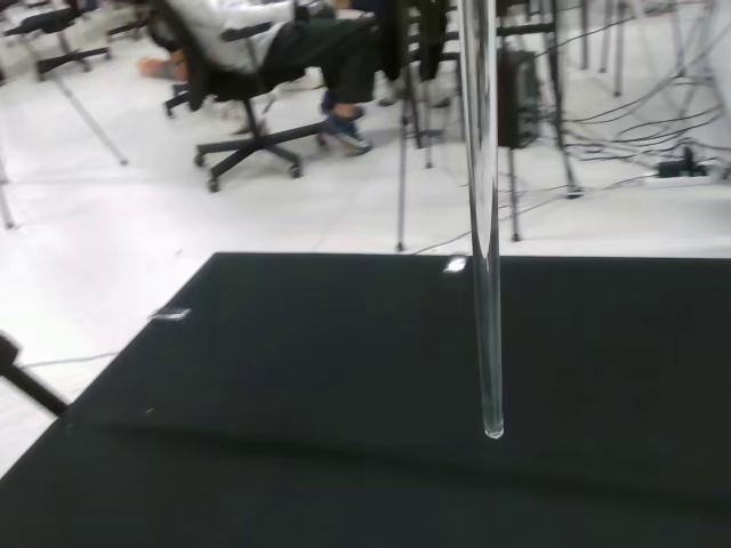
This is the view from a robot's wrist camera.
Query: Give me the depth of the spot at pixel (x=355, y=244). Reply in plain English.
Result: The spot at pixel (x=355, y=244) has a depth from the camera of 231.4 centimeters.
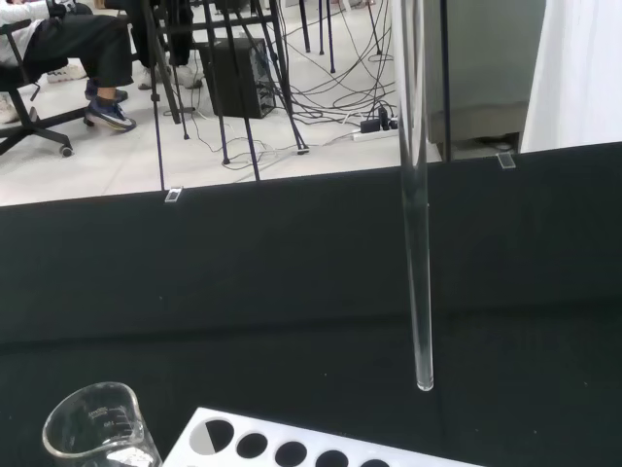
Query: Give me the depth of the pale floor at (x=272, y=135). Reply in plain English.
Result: The pale floor at (x=272, y=135) has a depth from the camera of 274.2 centimeters.
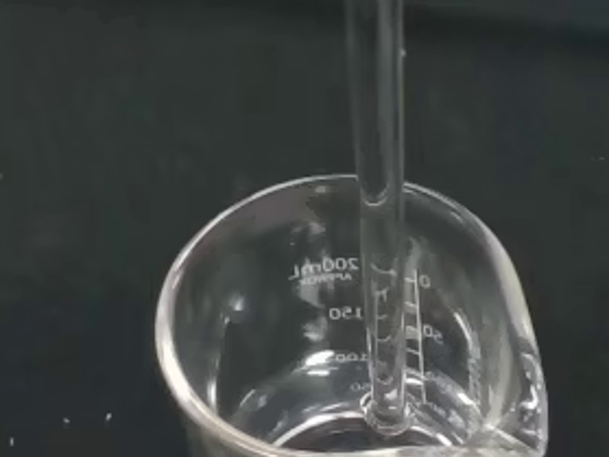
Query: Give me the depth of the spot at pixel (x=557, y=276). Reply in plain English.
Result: The spot at pixel (x=557, y=276) has a depth from the camera of 37.0 centimeters.
